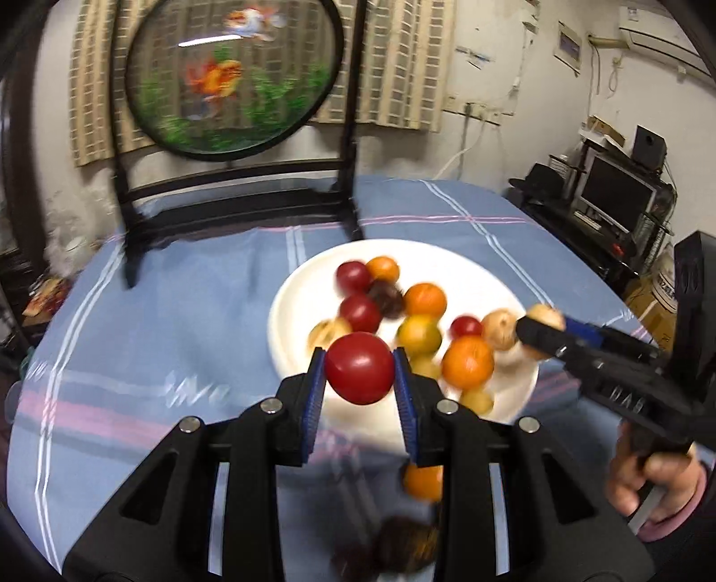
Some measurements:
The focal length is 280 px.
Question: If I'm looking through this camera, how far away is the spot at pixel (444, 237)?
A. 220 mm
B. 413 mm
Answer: B.

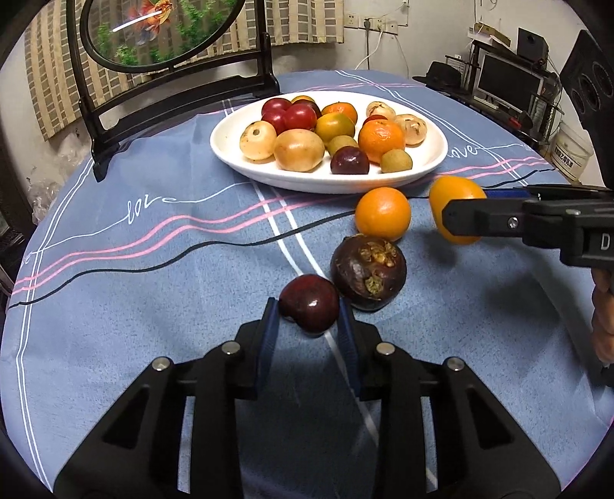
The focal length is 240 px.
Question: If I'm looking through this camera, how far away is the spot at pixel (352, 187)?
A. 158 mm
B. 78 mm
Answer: A.

